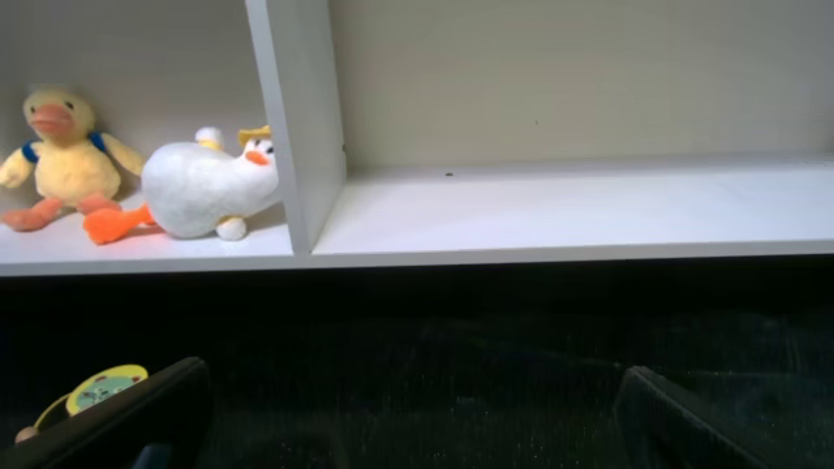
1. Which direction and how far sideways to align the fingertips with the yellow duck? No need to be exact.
Roughly 31 centimeters left.
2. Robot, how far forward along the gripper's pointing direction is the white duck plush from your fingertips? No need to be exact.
Roughly 23 centimeters.
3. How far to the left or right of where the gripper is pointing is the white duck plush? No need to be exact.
It comes to 16 centimeters left.
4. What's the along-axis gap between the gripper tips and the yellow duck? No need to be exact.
Around 29 centimeters forward.
